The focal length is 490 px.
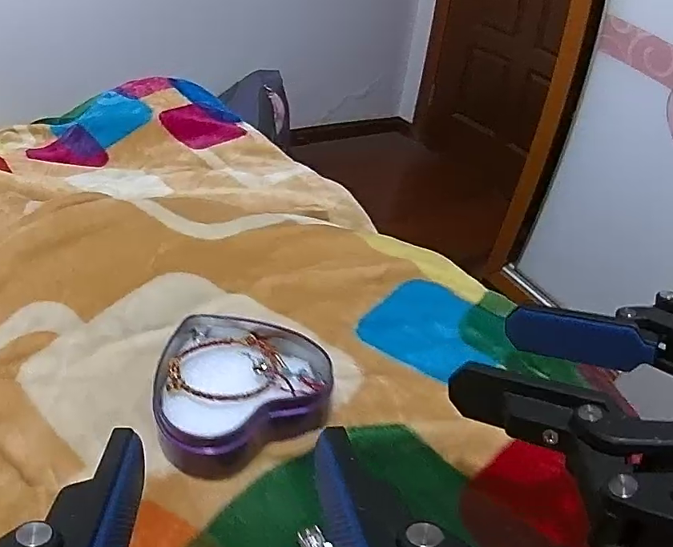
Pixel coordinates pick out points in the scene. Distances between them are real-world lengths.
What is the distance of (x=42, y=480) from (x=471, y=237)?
1.67m

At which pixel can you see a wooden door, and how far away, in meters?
(510, 2), 1.676 meters

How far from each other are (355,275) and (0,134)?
2.237 feet

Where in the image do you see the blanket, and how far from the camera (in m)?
(6, 299), 0.286 m

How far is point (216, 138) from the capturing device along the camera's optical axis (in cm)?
72.8

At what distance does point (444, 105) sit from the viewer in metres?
2.12

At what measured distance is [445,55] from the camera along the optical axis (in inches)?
79.61

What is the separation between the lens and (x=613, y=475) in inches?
3.63

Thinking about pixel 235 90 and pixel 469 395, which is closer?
pixel 469 395

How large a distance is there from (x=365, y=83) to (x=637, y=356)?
2.13m

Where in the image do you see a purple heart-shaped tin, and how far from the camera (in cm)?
[242,395], 26.1 cm

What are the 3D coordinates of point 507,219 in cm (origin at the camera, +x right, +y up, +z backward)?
(48.1, 15.5, -131.6)

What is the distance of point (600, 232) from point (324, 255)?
100.0 cm

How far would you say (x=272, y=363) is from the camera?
0.29 m

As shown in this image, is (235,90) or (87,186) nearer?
(87,186)

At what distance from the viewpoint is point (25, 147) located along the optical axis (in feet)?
2.15

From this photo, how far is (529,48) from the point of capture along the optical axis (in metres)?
1.69

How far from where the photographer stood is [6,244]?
1.026ft

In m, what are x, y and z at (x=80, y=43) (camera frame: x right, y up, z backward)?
(-0.709, 0.704, -1.199)

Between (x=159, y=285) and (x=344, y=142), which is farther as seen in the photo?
(x=344, y=142)
